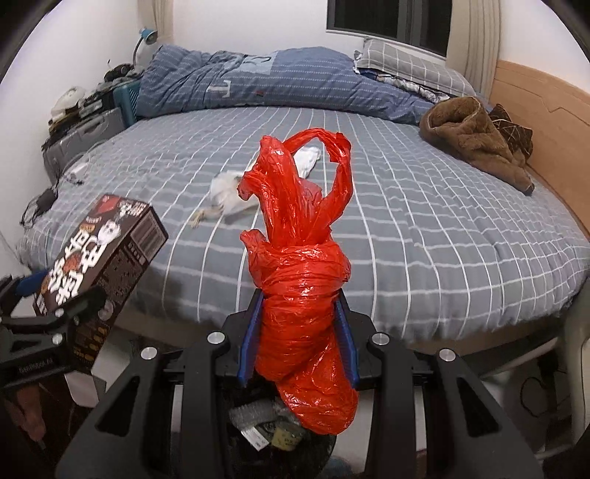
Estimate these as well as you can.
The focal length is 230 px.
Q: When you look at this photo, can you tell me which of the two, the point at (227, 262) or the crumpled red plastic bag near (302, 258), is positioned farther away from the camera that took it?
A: The point at (227, 262).
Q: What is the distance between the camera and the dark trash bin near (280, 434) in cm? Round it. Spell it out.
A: Forty-two centimetres.
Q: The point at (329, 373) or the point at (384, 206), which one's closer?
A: The point at (329, 373).
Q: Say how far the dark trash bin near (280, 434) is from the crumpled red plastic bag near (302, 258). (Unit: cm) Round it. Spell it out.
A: Fifty-eight centimetres.
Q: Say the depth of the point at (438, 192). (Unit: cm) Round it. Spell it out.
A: Forty centimetres.
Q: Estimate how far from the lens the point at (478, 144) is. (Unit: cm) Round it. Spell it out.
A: Fifty-two centimetres.
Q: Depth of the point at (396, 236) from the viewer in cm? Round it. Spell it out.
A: Twenty-eight centimetres.
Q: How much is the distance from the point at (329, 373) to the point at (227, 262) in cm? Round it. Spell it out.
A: Eighteen centimetres.
